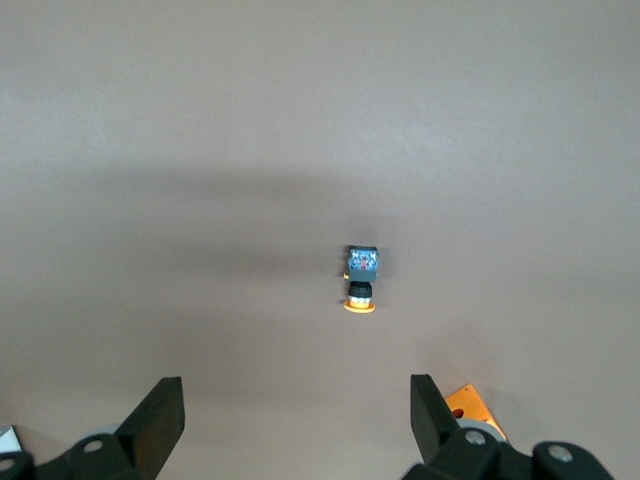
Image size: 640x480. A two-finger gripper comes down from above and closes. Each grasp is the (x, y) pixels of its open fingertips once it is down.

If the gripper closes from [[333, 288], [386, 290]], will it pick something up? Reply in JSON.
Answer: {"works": true}

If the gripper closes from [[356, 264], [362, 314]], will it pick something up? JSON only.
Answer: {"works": false, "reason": "finger_hits_object"}

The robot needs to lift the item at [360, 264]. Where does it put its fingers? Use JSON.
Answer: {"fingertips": [[339, 275], [383, 277]]}

